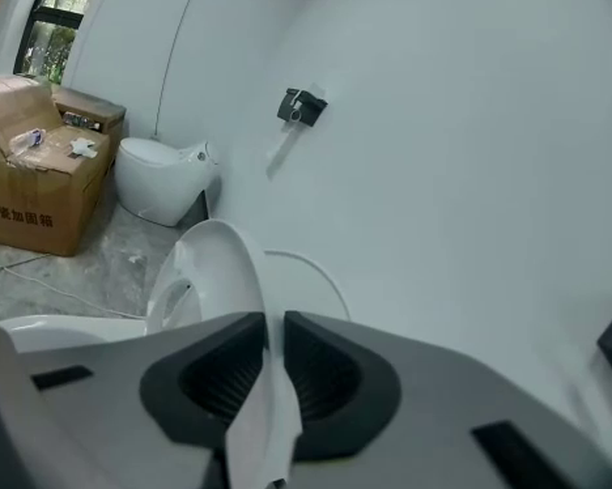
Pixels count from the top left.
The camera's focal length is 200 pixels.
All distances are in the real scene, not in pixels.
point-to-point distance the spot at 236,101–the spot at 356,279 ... 164.7 centimetres.
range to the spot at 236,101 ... 129.9 centimetres.
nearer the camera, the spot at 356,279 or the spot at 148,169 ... The spot at 356,279.
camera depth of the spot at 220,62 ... 103.8 centimetres.
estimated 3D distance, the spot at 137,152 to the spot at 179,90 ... 70.2 centimetres.
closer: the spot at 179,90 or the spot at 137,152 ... The spot at 137,152.
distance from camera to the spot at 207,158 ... 99.3 centimetres.
